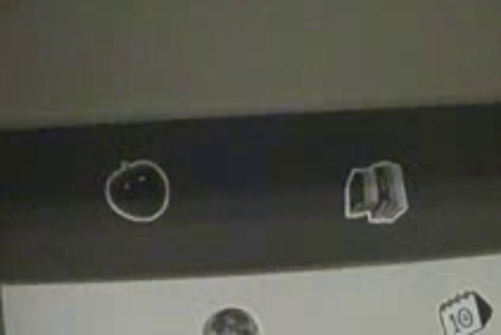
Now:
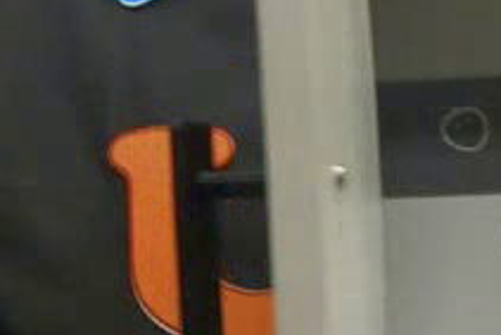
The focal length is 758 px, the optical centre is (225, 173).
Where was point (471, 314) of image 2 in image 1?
out of view
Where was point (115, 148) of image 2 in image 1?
out of view
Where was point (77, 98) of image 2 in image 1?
out of view
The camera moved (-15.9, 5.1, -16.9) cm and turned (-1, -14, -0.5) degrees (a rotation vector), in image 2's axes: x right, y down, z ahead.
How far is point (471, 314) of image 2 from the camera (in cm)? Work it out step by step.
Match in image 1: out of view, so can't triangulate
Depth by eye ≈ 67.7 cm
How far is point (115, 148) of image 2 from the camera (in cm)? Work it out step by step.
Match in image 1: out of view, so can't triangulate
Depth by eye ≈ 96.1 cm
